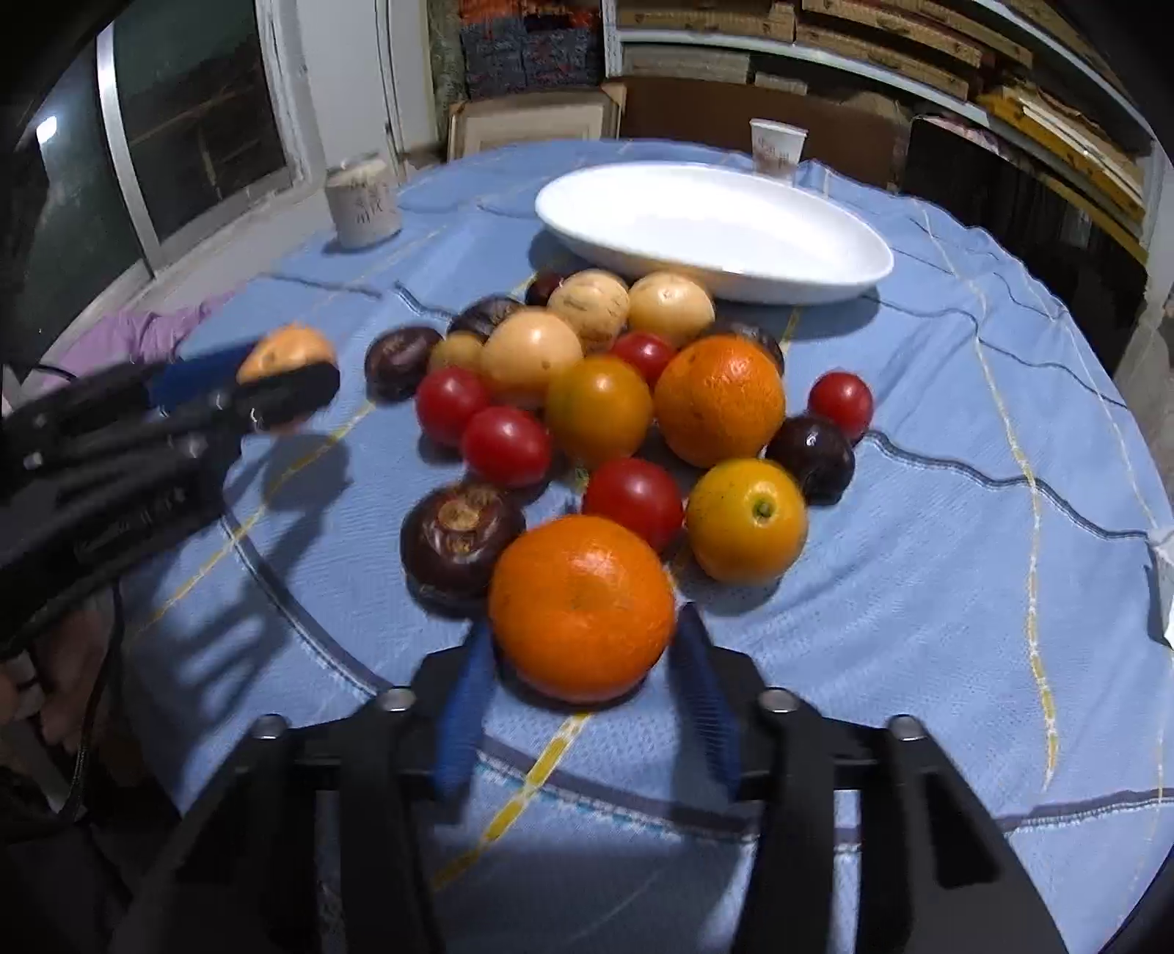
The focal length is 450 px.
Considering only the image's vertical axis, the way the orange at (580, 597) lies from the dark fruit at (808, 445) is down.
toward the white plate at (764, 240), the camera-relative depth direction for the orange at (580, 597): farther
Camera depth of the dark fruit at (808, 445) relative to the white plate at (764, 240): closer.
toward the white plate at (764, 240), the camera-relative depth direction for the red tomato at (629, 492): farther
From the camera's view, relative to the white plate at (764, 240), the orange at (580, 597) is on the left.
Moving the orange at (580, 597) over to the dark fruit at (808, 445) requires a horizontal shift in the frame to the right.
